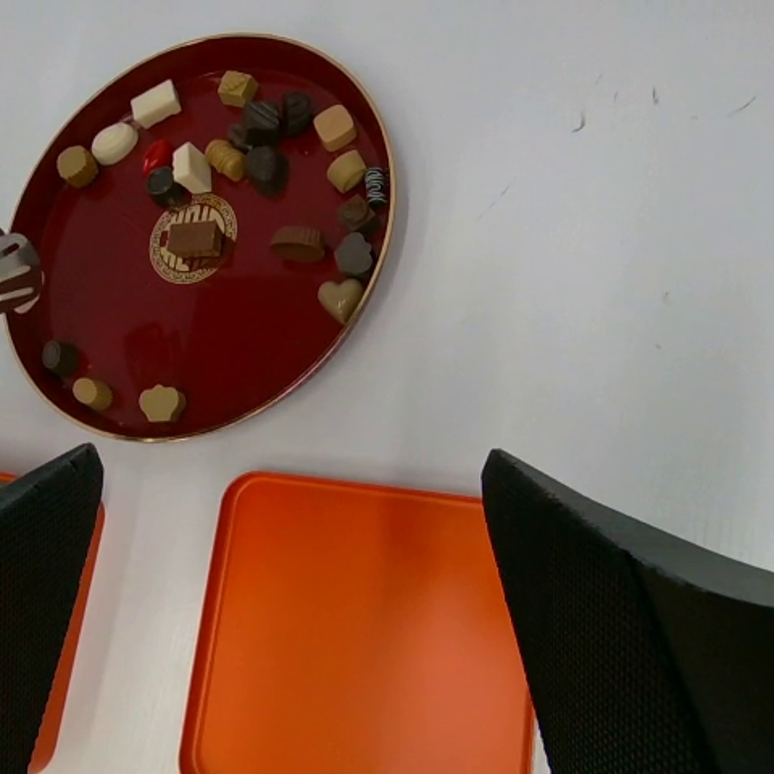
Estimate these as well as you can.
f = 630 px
Q: Exercise: find the lateral displacement from the fingertips to the chocolate located at x=263, y=165. (in metres) Round it.
A: Maybe 0.02 meters left.
Q: Ignoring left-right and up-down, how far ahead of the fingers along the gripper's axis is the round red plate located at x=236, y=334? (in metres) Round it.
A: 0.21 meters or so.
Q: Would a 0.2 meters advance of the TCP along its approach vector fall short of the chocolate located at x=263, y=165?
A: Yep
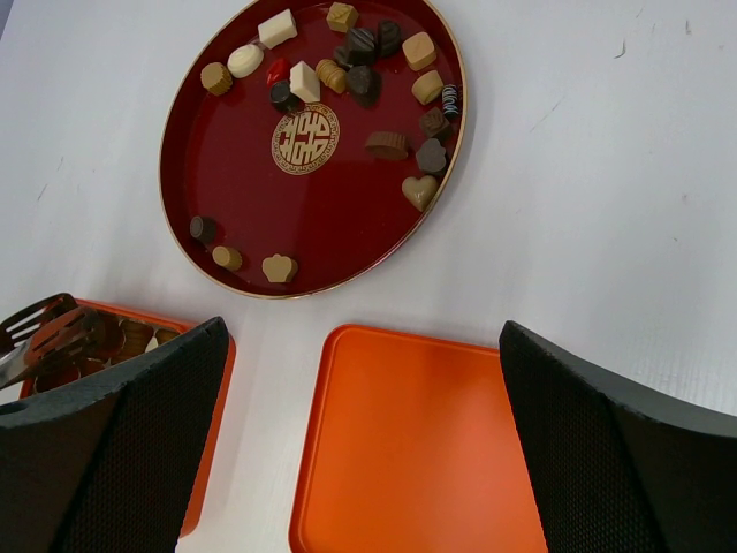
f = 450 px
Q: Exercise: find the lateral displacement from the fingertips to the round red plate located at x=336, y=218. (in metres) Round it.
A: Maybe 0.03 meters left.
Q: Ignoring left-right and up-down, how far ahead of the fingers along the gripper's axis is the round red plate located at x=336, y=218? (in metres) Round it.
A: 0.20 meters or so.
Q: Would a 0.05 meters advance of the TCP along its approach vector fall short of the orange lid located at x=412, y=461?
A: Nope
